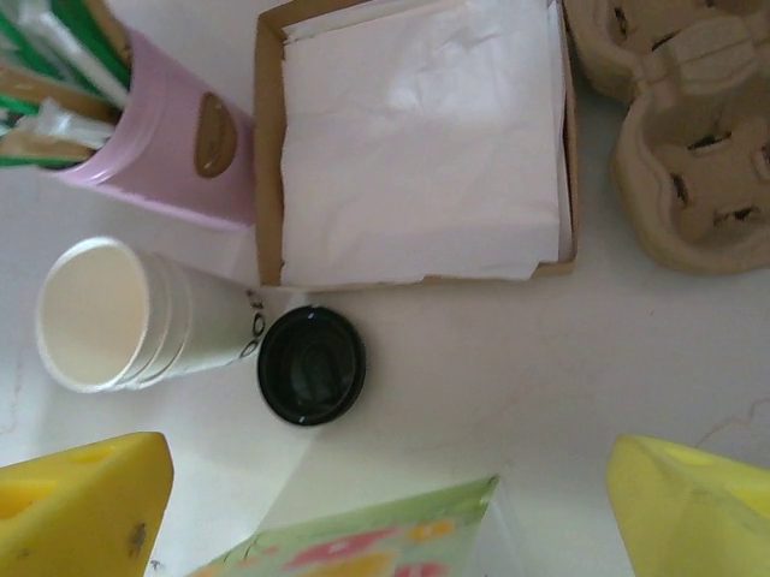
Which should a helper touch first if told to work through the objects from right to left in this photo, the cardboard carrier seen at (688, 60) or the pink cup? the cardboard carrier
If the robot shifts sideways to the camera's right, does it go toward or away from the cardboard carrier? toward
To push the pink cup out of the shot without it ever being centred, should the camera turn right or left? right
